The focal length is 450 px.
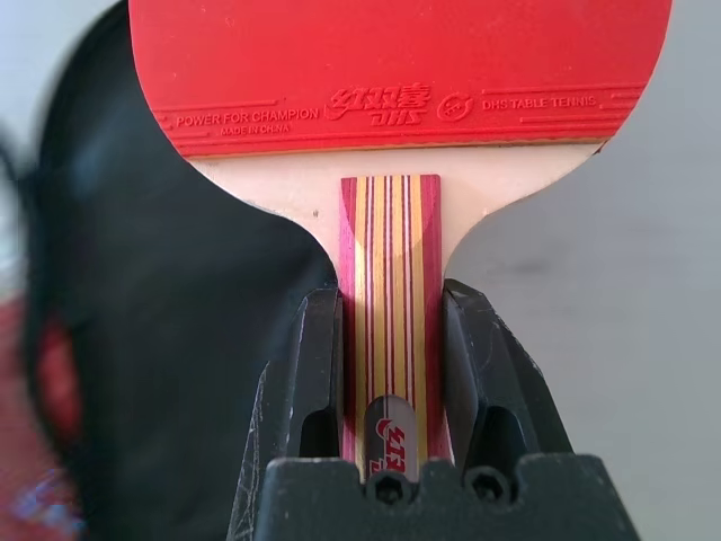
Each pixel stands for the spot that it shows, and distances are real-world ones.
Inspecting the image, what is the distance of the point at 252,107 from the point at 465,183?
5.9cm

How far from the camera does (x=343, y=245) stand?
0.112m

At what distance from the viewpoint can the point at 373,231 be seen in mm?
109

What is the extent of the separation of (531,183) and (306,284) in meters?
0.106

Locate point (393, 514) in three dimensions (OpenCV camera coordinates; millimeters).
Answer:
(5, 30, 54)

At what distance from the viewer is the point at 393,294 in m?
0.108

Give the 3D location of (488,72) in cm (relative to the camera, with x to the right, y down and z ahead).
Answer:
(3.3, -4.8, 10.8)

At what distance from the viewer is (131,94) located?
23.9 cm

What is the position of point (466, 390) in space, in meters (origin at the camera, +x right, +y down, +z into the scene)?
(0.022, 0.024, 0.087)

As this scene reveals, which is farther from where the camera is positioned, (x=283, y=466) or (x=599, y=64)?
(x=599, y=64)

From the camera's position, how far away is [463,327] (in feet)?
0.313

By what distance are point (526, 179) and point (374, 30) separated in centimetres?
5.3

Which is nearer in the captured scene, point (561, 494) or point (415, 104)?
point (561, 494)

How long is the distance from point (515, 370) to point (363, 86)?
0.077 m

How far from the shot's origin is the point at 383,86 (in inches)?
4.39

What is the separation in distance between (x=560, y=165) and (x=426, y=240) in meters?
0.038

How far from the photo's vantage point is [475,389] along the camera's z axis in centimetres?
8.0

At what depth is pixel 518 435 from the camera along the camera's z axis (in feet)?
0.239

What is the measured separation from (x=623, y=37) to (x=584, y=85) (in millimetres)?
13

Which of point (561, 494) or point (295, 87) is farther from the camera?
point (295, 87)

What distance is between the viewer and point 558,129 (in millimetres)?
107
